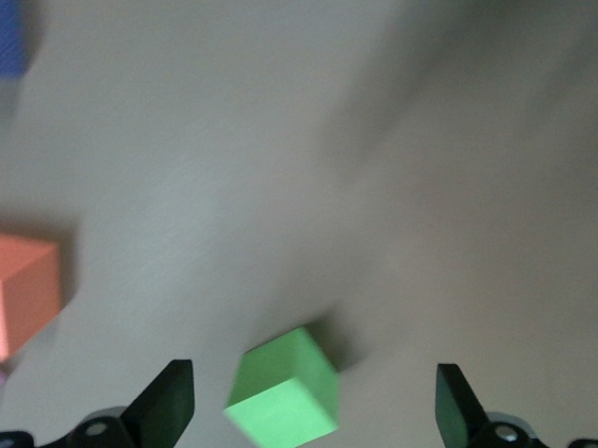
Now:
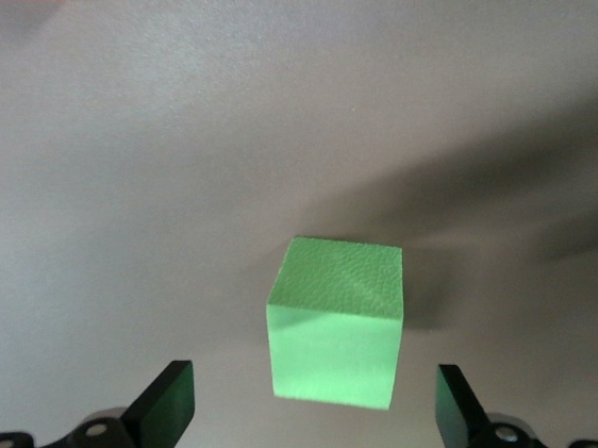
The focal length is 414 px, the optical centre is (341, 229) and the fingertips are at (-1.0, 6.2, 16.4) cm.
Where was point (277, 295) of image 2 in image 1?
[235, 397]
